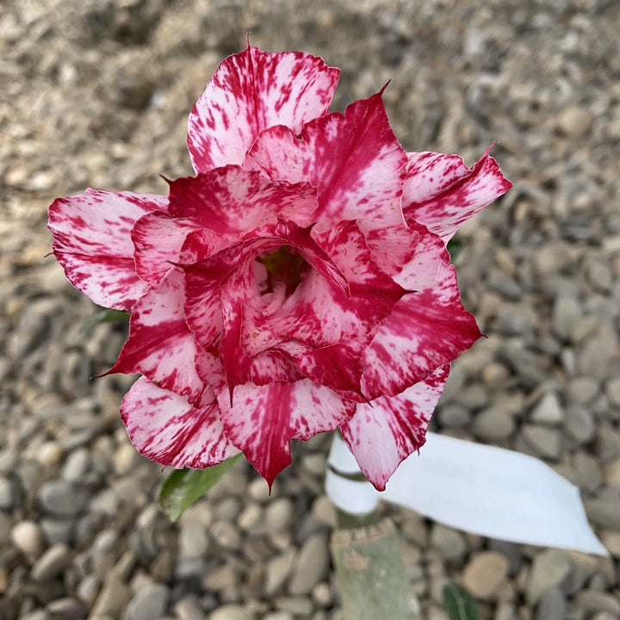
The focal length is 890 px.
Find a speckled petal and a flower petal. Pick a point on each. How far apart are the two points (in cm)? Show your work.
Speckled petal: pixel (419, 323), depth ≈ 16.0 cm
Flower petal: pixel (347, 173), depth ≈ 15.3 cm
Difference in the image plane ≈ 2.9 cm
Depth difference = 16.0 − 15.3 = 0.7 cm
Total distance = √(difference in the image plane² + depth difference²) = √(2.9² + 0.7²) = 3.0 cm
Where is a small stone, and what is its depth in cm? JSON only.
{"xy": [310, 565], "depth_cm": 32.7}
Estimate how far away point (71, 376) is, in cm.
40.0
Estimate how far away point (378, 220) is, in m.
0.155
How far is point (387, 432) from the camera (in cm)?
16.8
